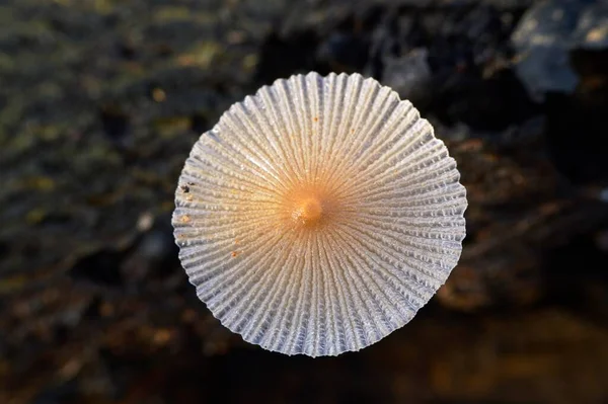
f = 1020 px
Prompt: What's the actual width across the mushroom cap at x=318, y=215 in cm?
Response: 1.9

